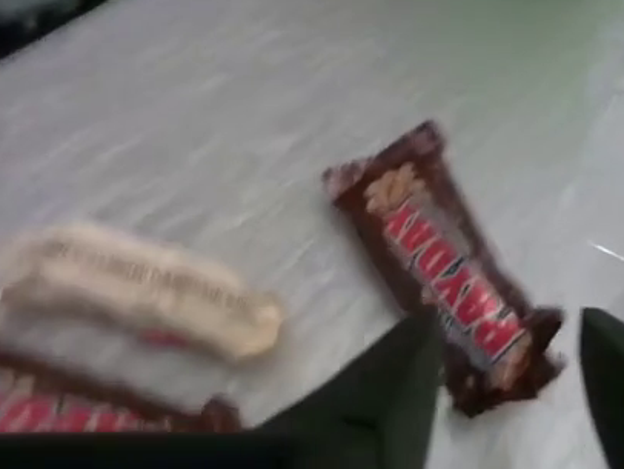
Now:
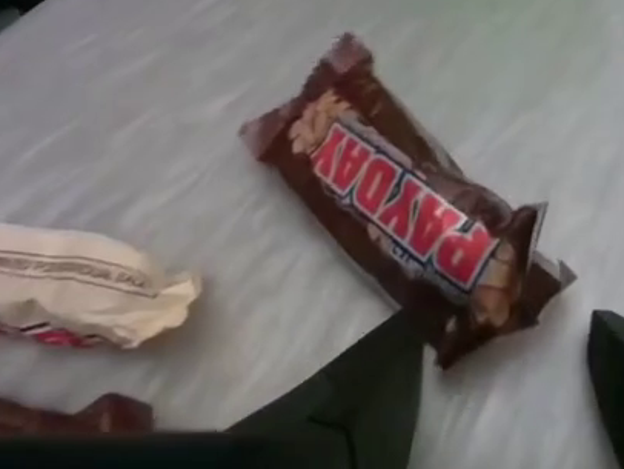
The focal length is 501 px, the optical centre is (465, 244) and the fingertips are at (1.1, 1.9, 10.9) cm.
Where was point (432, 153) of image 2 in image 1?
[487, 249]
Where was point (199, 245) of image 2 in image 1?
[269, 270]
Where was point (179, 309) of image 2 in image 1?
[269, 332]
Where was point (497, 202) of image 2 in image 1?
[526, 299]
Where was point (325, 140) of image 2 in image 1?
[398, 208]
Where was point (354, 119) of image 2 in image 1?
[427, 199]
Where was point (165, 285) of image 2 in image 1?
[259, 310]
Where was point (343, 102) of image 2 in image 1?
[420, 180]
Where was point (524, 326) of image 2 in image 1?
[527, 397]
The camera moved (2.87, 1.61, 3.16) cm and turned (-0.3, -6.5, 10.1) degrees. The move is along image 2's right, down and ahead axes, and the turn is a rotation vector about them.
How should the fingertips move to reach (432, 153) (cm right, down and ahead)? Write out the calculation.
Match in image 1: (487, 249)
Lens distortion: small
Corrected for the turn = (487, 249) rotated by (0.3, 6.5, -10.1) degrees = (544, 237)
Shift in x = 544 - 432 = 112 px
Pixels from centre = 544 - 465 = 79 px
Depth = (focal length × move right - pixels from centre × move ahead) / shift = (501 × 2.87 - 79 × 3.16) / 112 = (1437.87 - 249.64) / 112 = 1188.23 / 112 = 10.6 cm
Right of the camera = (x - centre x) × depth / focal length = (432 - 465) × 10.6 / 501 = -0.7 cm
Down from the camera = (y - centre y) × depth / focal length = (153 - 244) × 10.6 / 501 = -1.9 cm
Offset = (right, down, depth) - fingertips = (-0.7, -1.9, 10.6) - (1.1, 1.9, 10.9) = (-1.8, -3.8, -0.3) cm
Between the fingers? no
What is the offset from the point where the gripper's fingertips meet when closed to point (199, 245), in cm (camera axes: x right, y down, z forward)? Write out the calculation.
Match in image 1: (269, 270)
Lens distortion: small
Corrected for the turn = (269, 270) rotated by (0.3, 6.5, -10.1) degrees = (339, 294)
Shift in x = 339 - 199 = 140 px
Pixels from centre = 339 - 465 = -126 px
Depth = (focal length × move right - pixels from centre × move ahead) / shift = (501 × 2.87 - (-126) × 3.16) / 140 = (1437.87 - (-398.16)) / 140 = 1836.03 / 140 = 13.1 cm
Right of the camera = (x - centre x) × depth / focal length = (199 - 465) × 13.1 / 501 = -7.0 cm
Down from the camera = (y - centre y) × depth / focal length = (245 - 244) × 13.1 / 501 = 0.0 cm
Offset = (right, down, depth) - fingertips = (-7.0, 0.0, 13.1) - (1.1, 1.9, 10.9) = (-8.1, -1.9, 2.2) cm
Between the fingers? no
